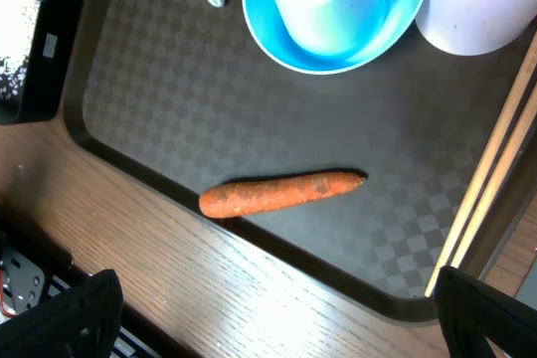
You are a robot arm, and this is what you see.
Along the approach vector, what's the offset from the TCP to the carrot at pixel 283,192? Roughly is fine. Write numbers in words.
One hundred fifty-two millimetres.
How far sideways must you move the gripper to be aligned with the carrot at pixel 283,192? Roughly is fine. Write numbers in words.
Nine millimetres right.
